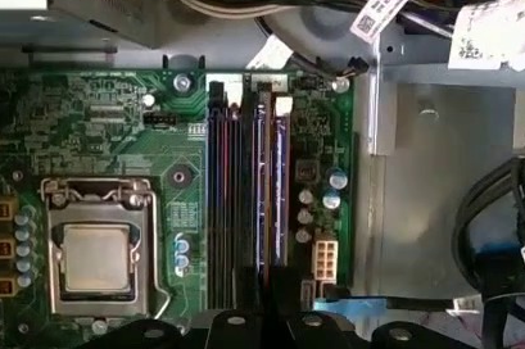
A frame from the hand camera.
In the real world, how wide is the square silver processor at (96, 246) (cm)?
Best guess: 3.0 cm.
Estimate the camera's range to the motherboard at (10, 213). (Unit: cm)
Close to 22.9 cm.
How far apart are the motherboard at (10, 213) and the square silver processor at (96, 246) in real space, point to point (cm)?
roughly 4.2 cm
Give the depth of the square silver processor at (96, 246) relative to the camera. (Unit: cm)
I'd say 23.4 cm.
